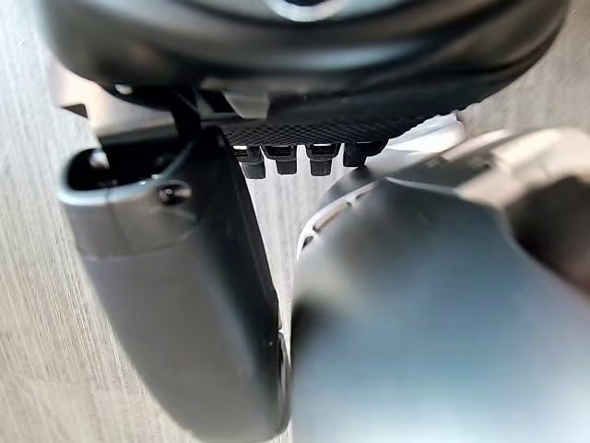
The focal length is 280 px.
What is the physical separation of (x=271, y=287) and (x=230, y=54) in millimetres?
57

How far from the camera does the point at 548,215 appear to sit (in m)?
0.09

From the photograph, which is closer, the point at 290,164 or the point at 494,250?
the point at 494,250

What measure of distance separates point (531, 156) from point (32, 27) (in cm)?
108.2

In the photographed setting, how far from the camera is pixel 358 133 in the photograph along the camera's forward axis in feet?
0.28

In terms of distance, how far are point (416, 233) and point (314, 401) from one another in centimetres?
5.7

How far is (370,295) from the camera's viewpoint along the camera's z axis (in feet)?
0.25

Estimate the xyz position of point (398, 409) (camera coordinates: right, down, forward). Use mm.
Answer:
(20, 37, 55)

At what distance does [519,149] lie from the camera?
13.0 cm

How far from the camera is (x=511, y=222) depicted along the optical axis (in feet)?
0.28

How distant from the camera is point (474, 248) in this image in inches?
3.06

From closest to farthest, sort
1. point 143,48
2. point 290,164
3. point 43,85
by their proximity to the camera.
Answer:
point 143,48
point 290,164
point 43,85

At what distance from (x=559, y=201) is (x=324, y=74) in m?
0.10

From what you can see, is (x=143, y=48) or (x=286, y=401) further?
(x=286, y=401)

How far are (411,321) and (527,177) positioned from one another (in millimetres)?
85

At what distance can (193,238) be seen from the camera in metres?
0.05

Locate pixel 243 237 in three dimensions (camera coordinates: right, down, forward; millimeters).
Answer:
(-13, 3, 63)

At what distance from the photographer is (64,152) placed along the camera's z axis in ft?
2.42

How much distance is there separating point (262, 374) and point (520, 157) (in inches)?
5.44

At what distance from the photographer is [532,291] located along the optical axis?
6.4 cm

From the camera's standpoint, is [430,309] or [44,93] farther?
[44,93]

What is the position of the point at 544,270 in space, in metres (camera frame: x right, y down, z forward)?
(0.060, 0.011, 0.068)

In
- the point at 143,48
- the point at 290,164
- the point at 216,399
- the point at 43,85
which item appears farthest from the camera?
the point at 43,85
